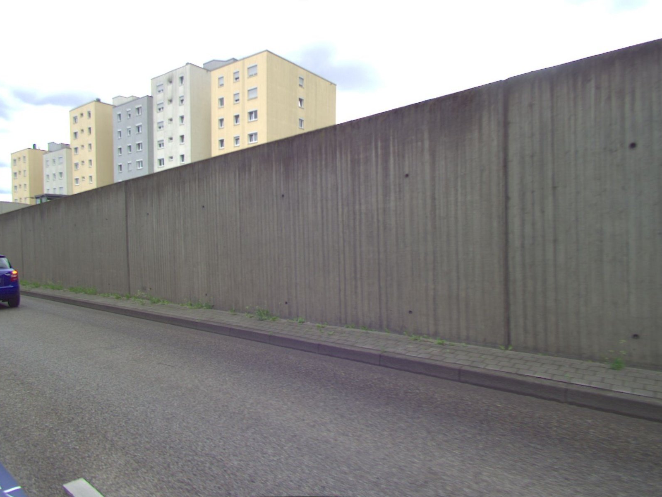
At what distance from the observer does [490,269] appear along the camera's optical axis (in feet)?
17.7

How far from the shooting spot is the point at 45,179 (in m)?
75.6

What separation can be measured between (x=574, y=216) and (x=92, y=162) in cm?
7655

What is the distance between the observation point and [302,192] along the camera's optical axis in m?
7.32

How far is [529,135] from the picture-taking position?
16.6 ft

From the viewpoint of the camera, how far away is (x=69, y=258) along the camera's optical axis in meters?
14.2

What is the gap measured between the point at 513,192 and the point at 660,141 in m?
1.42

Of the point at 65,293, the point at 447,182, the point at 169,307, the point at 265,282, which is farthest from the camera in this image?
the point at 65,293

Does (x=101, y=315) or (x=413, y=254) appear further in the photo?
(x=101, y=315)

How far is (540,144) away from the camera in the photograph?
5006 millimetres

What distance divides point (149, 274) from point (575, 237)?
9.67m

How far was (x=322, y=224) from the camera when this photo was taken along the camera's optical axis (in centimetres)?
705

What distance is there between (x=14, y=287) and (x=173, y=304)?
4450 mm

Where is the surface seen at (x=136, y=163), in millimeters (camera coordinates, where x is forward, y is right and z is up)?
(61780, -29923, 12660)

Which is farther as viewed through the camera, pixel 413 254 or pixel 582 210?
pixel 413 254

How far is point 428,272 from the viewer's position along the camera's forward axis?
5.93 m

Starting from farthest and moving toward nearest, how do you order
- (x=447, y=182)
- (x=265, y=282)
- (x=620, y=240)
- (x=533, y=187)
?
1. (x=265, y=282)
2. (x=447, y=182)
3. (x=533, y=187)
4. (x=620, y=240)

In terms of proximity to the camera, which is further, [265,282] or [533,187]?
[265,282]

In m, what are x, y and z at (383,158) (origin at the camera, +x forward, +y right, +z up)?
(6.27, 0.79, 1.31)

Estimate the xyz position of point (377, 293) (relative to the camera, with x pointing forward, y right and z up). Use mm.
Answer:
(6414, 705, -664)

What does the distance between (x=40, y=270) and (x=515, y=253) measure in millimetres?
18047

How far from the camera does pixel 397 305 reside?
6.21m

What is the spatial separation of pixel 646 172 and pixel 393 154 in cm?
297
